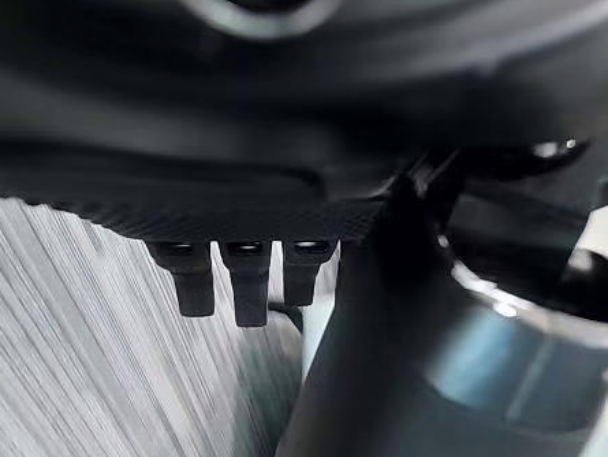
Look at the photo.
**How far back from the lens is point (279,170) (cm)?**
5.9

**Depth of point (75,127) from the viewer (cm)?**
5.4

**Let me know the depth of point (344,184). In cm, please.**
6.3

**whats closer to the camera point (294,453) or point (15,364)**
point (294,453)

